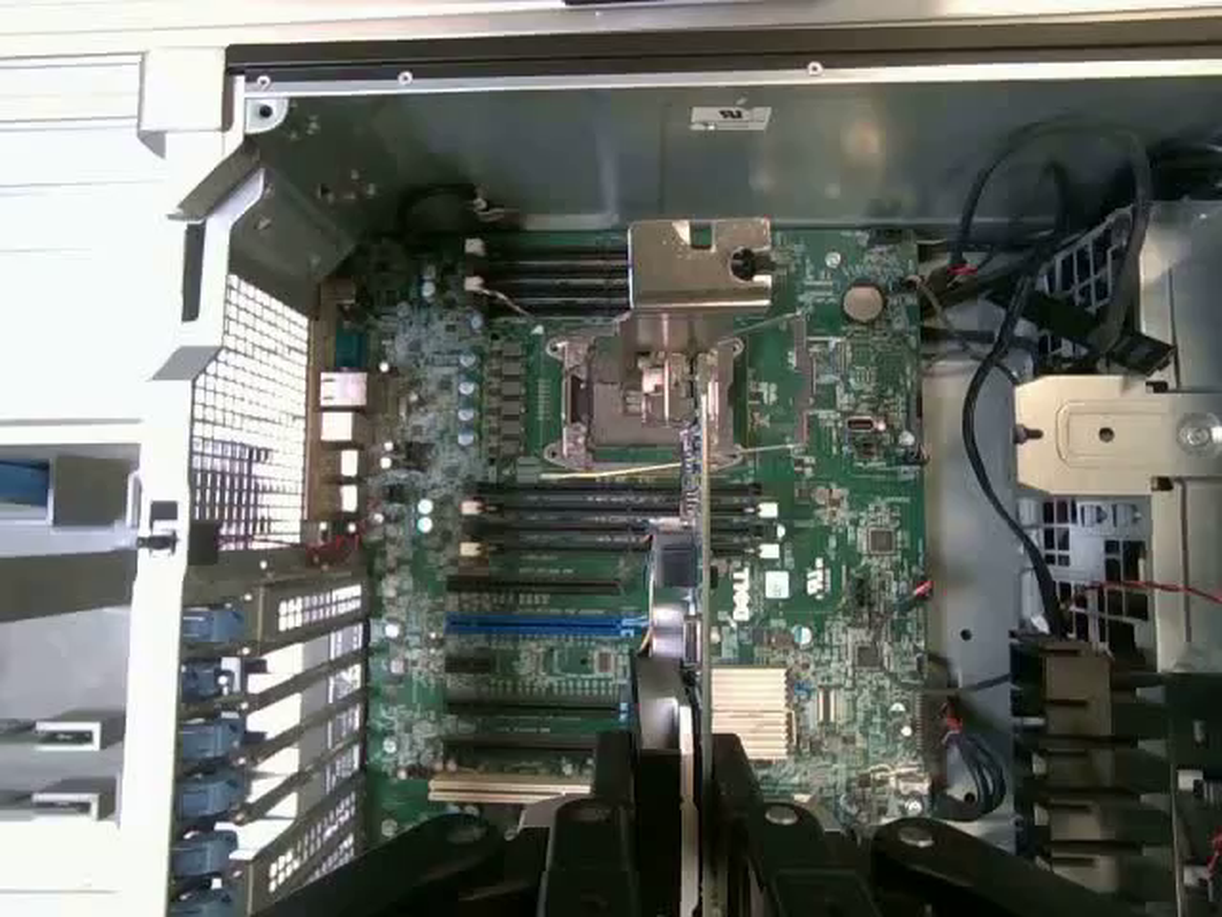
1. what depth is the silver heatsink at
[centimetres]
36.8 cm
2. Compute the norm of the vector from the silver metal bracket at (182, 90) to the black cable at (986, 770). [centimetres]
44.1 cm
